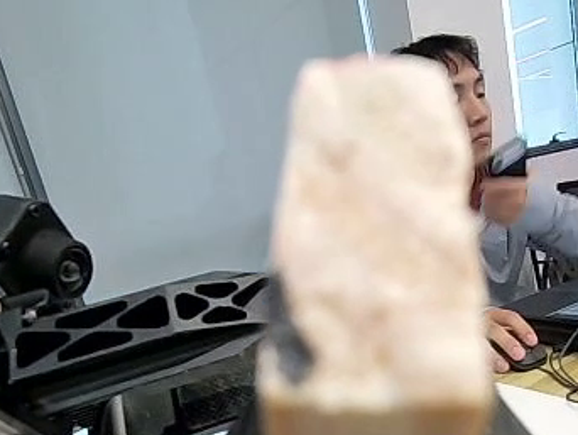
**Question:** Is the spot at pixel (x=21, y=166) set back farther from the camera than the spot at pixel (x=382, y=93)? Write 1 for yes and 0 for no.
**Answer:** 1

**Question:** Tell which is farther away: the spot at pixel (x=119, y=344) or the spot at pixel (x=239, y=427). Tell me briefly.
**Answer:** It's the spot at pixel (x=119, y=344).

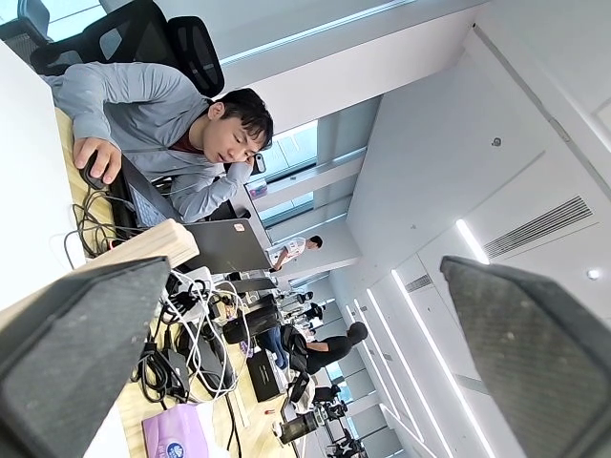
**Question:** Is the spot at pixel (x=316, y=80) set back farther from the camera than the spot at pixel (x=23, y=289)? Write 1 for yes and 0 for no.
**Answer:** 1

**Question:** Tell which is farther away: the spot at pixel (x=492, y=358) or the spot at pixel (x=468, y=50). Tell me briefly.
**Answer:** It's the spot at pixel (x=468, y=50).

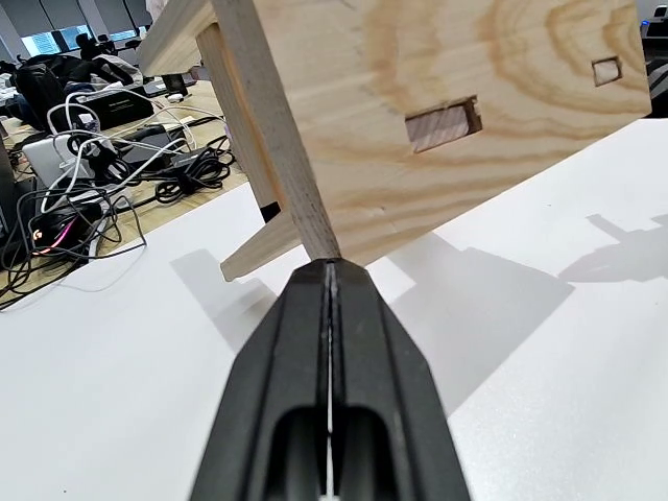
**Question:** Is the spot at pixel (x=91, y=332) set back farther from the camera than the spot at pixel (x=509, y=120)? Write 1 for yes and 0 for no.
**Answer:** 1

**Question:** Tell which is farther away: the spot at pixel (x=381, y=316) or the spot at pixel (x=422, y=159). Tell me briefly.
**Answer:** It's the spot at pixel (x=422, y=159).

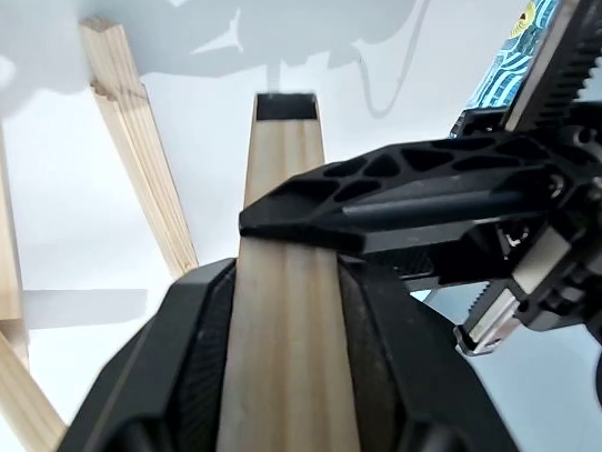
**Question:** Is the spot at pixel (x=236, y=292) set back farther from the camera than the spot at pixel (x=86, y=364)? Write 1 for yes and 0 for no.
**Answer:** 0

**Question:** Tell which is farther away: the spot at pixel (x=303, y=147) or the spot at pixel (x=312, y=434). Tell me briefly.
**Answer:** It's the spot at pixel (x=303, y=147).

